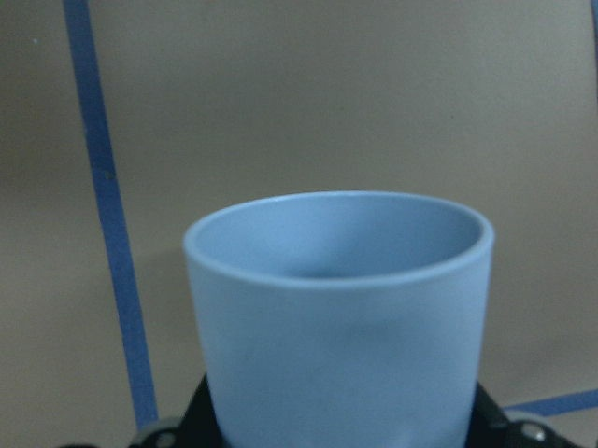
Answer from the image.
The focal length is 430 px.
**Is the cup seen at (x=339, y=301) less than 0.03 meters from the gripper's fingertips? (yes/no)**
no

